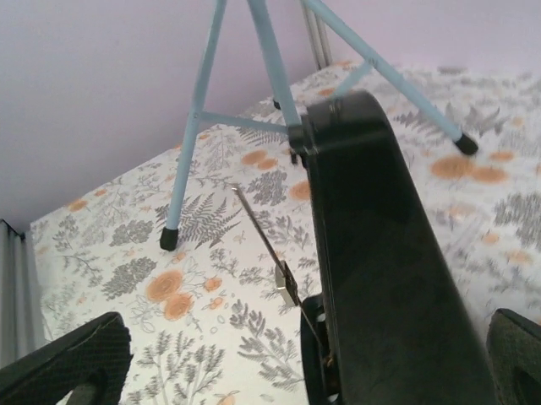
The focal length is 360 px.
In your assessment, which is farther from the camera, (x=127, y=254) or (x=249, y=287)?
(x=127, y=254)

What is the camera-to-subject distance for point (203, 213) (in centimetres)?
48.5

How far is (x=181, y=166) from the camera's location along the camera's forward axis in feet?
1.367

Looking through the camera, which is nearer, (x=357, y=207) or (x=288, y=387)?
(x=357, y=207)

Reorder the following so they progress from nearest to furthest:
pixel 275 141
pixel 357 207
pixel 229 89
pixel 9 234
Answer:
pixel 357 207 < pixel 275 141 < pixel 9 234 < pixel 229 89

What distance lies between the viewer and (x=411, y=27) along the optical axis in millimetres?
642

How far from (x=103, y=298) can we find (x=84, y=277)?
62 mm

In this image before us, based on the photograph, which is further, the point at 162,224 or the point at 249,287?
the point at 162,224

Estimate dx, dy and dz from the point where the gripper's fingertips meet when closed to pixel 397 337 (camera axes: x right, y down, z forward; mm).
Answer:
(37, 16, 36)

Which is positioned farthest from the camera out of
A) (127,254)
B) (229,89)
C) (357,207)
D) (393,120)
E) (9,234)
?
(229,89)

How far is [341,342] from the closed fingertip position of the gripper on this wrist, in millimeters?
48

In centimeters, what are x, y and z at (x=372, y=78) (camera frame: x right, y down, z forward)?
(19.8, -24.1, 68.9)

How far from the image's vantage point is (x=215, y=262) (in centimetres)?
39.5

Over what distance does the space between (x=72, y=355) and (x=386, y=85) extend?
66.4cm

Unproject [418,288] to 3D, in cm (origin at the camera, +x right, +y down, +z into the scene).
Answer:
(5.3, 3.0, 12.4)

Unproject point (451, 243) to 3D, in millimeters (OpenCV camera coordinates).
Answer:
(162, 37, 309)

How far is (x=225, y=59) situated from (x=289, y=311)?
1.943 feet

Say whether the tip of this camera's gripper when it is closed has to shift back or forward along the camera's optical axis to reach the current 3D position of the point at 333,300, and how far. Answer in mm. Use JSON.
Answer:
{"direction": "forward", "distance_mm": 35}

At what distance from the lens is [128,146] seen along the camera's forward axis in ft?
2.335

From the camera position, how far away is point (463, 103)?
503 millimetres

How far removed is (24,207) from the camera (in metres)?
0.665

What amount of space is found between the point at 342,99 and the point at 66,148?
658mm

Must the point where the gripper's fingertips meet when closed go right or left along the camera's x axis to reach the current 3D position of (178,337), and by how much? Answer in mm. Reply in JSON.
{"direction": "left", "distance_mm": 91}

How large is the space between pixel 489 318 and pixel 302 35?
75.2cm

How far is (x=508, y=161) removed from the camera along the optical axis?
372mm

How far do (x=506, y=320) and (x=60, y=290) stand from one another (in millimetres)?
479

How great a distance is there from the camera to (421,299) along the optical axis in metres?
0.125
